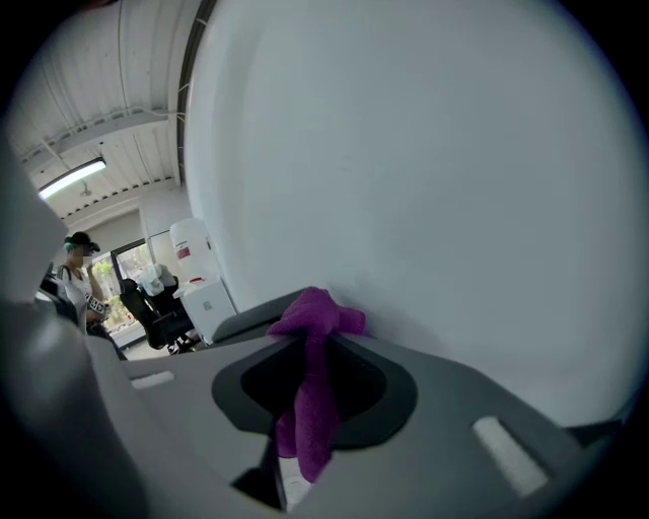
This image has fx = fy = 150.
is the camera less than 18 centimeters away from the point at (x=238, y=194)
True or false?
False.

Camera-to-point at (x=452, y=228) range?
7.4 centimeters.

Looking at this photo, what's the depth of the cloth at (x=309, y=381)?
9.8 centimeters.

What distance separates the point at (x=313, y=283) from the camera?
19.2 centimeters.

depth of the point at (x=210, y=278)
98.3 centimeters.

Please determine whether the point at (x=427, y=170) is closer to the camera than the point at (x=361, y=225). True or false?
True.

